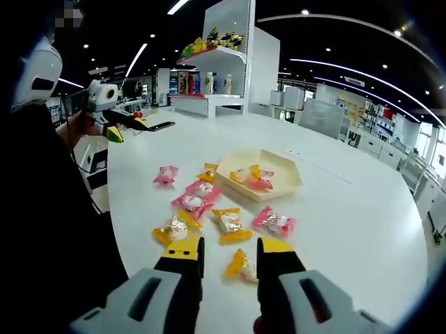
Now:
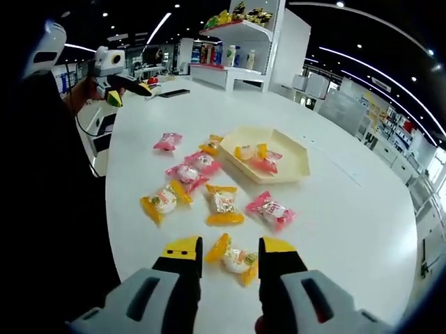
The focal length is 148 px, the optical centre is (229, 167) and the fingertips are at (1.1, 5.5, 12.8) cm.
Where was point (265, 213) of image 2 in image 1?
[269, 225]
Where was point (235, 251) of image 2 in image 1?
[250, 262]
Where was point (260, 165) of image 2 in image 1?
[256, 184]
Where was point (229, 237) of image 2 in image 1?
[243, 251]
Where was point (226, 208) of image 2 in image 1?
[235, 227]
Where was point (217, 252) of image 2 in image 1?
[235, 265]
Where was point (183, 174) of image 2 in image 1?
[188, 203]
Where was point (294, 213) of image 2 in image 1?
[296, 219]
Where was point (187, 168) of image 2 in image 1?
[191, 197]
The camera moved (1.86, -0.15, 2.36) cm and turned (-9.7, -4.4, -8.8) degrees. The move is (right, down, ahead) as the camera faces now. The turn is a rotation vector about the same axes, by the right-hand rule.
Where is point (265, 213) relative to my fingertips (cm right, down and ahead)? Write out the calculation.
Match in image 1: (269, 225)
Lens distortion: small
With the camera's turn undone = (269, 225) rotated by (9.7, 4.4, 8.8) degrees = (272, 205)
Shift in y = 205 − 213 = -8 px, too small to triangulate
Estimated depth ≈ 20.6 cm
Right of the camera ≈ 5.3 cm
Down from the camera ≈ 6.8 cm
Offset = (right, down, depth) − fingertips = (5.3, 6.8, 20.6) − (1.1, 5.5, 12.8) = (4.2, 1.3, 7.8) cm
Would the fingertips close on that exact spot? no
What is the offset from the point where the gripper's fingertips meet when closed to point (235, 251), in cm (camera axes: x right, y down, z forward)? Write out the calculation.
Match in image 1: (250, 262)
Lens distortion: too large to triangulate
Estimated depth ≈ 15.3 cm
Right of the camera ≈ 0.7 cm
Down from the camera ≈ 9.8 cm
Offset = (right, down, depth) − fingertips = (0.7, 9.8, 15.3) − (1.1, 5.5, 12.8) = (-0.4, 4.3, 2.5) cm
Would the fingertips close on that exact spot? no
